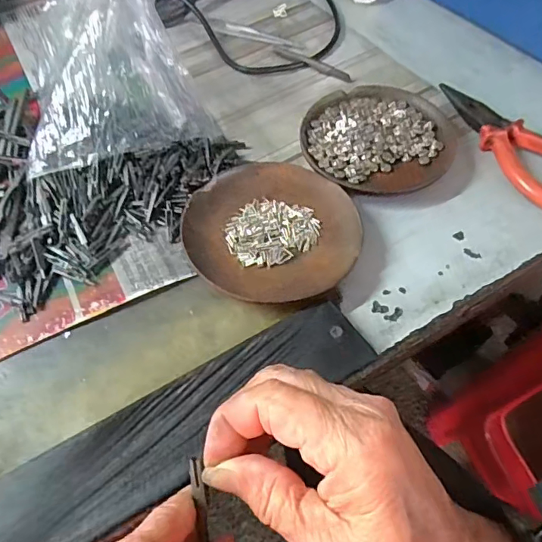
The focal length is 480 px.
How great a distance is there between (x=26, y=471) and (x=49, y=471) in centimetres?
1.1

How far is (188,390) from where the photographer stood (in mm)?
264

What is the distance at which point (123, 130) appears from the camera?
347 millimetres

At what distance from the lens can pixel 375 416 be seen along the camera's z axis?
0.171 m

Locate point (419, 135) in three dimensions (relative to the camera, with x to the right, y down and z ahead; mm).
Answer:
(114, -104, 370)

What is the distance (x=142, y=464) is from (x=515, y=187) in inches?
12.06

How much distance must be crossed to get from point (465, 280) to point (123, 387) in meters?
0.221

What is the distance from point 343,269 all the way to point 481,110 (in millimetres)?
195

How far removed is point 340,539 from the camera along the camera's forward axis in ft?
0.555

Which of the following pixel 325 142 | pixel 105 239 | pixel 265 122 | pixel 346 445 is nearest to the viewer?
pixel 346 445

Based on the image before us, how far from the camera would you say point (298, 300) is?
0.291m

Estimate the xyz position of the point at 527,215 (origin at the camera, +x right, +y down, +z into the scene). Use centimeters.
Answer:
(17.9, -3.9, 33.7)

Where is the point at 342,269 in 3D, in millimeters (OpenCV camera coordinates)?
(44, -1, 301)

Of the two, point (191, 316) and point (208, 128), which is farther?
point (208, 128)

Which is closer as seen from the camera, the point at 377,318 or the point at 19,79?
the point at 377,318

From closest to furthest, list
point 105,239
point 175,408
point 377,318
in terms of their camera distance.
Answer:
point 175,408
point 377,318
point 105,239

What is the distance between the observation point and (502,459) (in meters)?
0.698

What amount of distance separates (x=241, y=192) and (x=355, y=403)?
0.650 feet

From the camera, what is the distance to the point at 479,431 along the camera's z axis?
0.735m

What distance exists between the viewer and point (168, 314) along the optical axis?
303 millimetres

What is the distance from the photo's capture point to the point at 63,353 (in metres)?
0.288

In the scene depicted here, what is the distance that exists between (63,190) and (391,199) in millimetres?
234

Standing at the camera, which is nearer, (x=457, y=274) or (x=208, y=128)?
(x=457, y=274)
